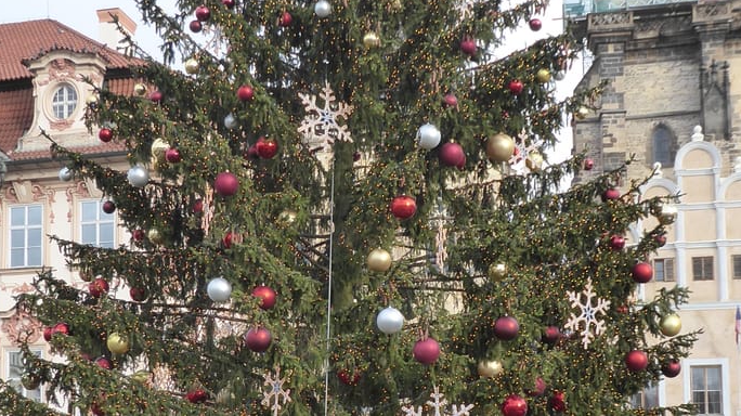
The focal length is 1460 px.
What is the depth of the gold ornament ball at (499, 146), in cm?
1095.3
